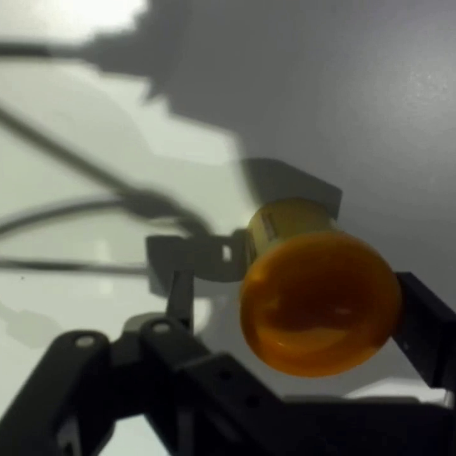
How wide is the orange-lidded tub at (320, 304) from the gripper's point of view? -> around 5.0 centimeters
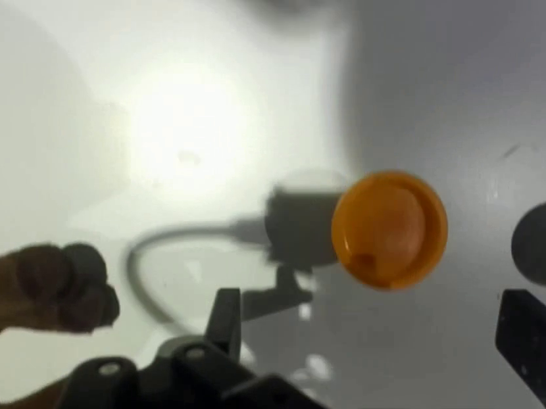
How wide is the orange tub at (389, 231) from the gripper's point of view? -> around 5.0 centimeters
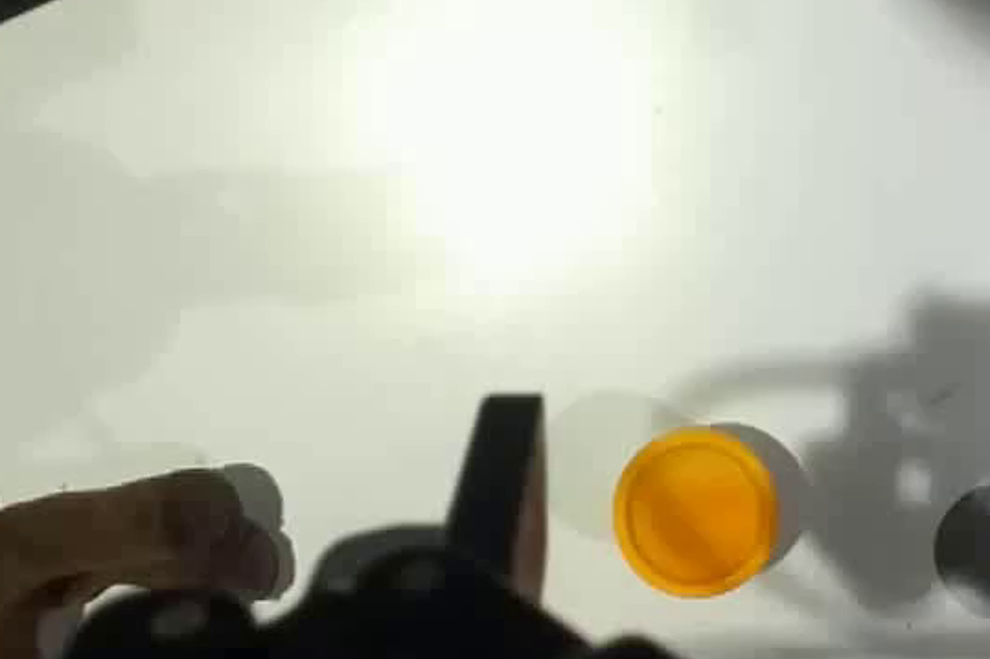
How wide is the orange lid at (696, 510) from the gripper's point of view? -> around 4.8 centimeters
